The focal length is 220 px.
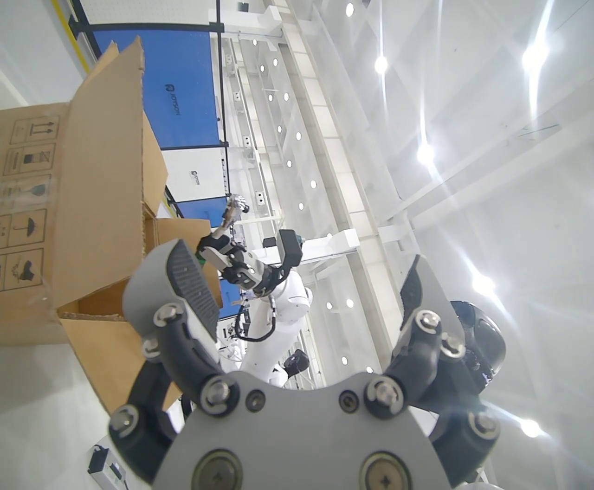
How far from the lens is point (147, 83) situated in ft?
6.624

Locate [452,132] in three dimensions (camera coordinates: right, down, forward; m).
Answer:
(2.520, -1.899, 3.633)

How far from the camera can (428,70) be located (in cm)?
368.4

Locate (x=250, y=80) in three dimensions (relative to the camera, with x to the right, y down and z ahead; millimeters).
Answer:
(-1673, -5190, 6841)

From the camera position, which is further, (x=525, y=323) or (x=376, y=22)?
(x=376, y=22)

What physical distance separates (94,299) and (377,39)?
5.974m

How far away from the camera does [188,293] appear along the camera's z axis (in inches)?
3.52

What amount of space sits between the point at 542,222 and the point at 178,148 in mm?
4962

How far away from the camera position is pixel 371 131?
477.0 centimetres

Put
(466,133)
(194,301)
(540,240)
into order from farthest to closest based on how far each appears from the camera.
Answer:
(466,133)
(540,240)
(194,301)

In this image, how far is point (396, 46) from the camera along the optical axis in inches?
155.61

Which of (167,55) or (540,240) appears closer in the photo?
(167,55)

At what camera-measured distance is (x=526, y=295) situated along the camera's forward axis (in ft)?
10.039

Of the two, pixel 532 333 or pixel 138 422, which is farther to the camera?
pixel 532 333

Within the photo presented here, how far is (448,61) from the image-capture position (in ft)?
11.085

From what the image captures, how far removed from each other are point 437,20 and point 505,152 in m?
2.471

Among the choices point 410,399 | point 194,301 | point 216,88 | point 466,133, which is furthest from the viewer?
point 466,133

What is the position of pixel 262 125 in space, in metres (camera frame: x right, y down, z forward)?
(-1.259, -3.698, 6.822)

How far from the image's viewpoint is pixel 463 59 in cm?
317.9

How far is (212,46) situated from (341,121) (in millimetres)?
3895

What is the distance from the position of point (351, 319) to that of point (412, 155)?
4024mm

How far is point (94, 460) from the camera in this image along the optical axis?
39.53 inches

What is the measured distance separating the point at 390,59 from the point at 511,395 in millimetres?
6387
